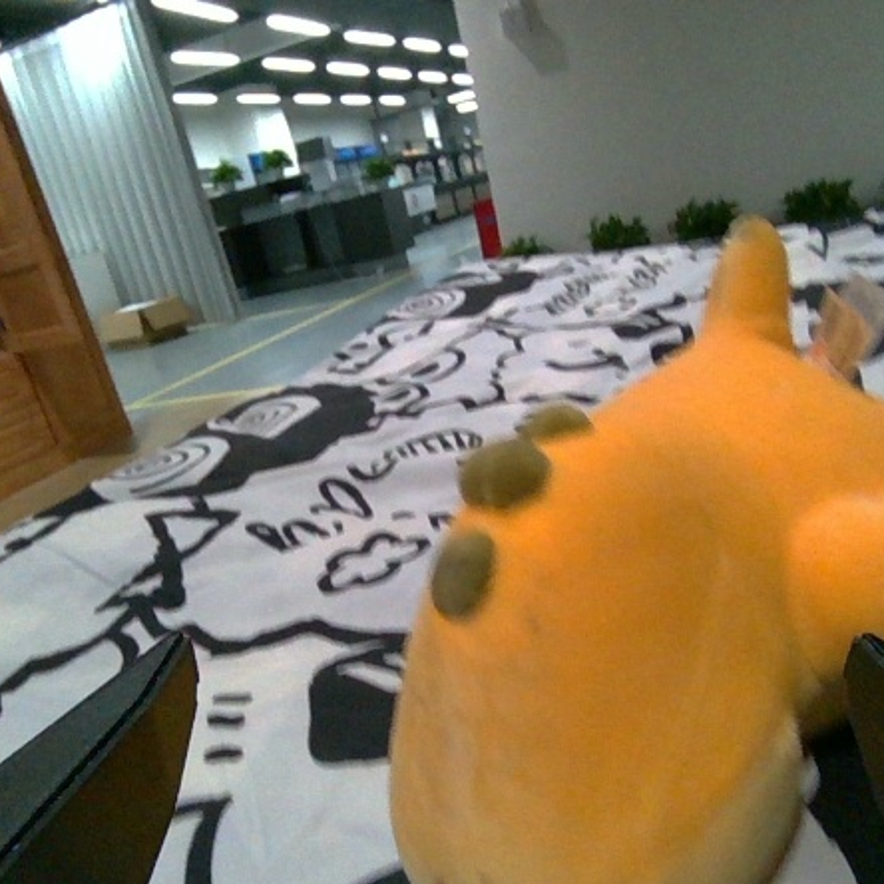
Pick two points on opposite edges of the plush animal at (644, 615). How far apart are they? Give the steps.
True size ≈ 10.8 cm
Opposite edges: (477, 451), (803, 770)
Size in pixels = √((803 − 477)² + (770 − 451)²) = 456 px
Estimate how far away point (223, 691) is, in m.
0.350
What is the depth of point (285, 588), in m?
0.434
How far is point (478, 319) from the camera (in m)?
1.040
